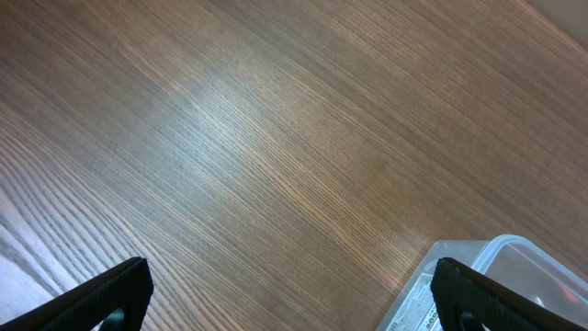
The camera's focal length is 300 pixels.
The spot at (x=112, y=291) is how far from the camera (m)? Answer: 0.075m
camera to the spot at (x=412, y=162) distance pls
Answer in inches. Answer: 12.8in
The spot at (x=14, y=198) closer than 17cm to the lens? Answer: no
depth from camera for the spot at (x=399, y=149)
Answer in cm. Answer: 32.7cm
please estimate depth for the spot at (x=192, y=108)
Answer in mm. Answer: 316mm
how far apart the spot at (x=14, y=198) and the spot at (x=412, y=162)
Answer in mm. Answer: 405mm
